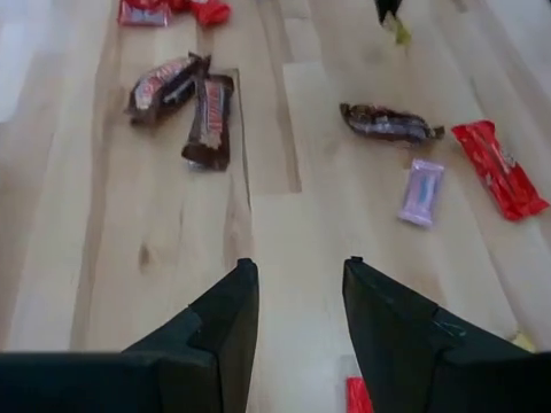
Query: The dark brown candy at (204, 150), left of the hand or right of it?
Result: left
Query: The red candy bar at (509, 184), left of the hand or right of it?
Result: right
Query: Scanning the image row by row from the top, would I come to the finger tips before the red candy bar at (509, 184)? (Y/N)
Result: N.
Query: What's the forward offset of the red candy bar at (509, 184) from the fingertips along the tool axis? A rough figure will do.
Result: Estimated 18cm.
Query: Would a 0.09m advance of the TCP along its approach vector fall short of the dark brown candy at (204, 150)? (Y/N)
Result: Y
